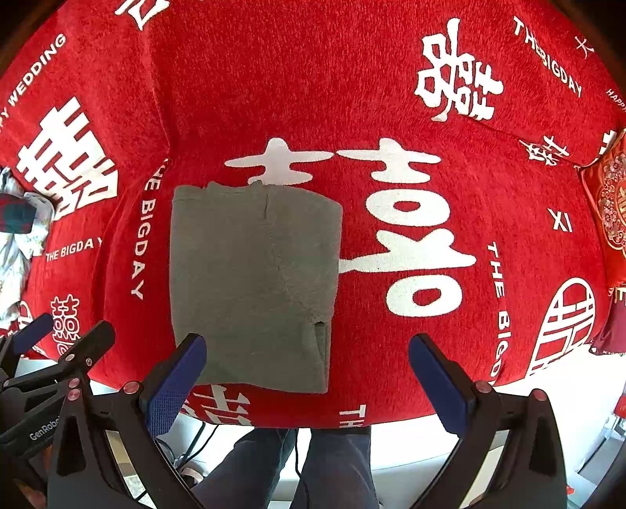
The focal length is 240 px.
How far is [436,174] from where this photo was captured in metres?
0.36

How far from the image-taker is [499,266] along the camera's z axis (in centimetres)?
32.9

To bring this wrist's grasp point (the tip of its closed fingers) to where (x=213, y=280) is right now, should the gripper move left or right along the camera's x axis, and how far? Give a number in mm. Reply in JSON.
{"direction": "left", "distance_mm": 118}

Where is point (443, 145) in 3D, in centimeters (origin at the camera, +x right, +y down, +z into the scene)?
(26.7, -23.9, 37.7)

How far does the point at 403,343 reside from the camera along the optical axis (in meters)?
0.31

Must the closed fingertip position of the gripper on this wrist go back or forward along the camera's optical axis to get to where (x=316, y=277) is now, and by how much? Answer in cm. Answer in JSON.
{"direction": "forward", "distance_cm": 15.5}

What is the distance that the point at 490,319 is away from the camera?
0.30 m

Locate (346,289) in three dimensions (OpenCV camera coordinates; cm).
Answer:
(5.1, 3.1, 32.2)

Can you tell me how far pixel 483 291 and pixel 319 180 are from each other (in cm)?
32.1

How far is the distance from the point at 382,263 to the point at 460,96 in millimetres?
328

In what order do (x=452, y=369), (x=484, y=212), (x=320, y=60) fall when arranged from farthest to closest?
(x=484, y=212), (x=320, y=60), (x=452, y=369)

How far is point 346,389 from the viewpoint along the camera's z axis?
309 mm

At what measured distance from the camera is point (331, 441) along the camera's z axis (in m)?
0.41

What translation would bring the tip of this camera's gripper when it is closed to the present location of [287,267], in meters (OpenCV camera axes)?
(-0.025, -0.035, 0.157)

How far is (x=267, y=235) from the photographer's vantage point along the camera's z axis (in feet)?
0.97

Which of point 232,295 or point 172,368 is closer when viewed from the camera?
point 172,368

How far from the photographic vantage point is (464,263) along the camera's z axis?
32.1 cm

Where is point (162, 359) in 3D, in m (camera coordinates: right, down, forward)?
(-0.240, 0.153, 0.328)

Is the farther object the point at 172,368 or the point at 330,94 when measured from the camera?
the point at 330,94

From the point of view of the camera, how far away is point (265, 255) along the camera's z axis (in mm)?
290

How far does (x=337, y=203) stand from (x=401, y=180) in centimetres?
13.3

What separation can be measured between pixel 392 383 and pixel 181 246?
35.6 cm

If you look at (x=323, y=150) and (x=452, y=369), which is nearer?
(x=452, y=369)

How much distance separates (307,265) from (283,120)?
0.850 feet

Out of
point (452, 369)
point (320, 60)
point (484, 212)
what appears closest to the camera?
point (452, 369)

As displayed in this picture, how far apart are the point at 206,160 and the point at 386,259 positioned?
361 mm

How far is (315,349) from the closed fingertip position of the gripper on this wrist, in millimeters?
155
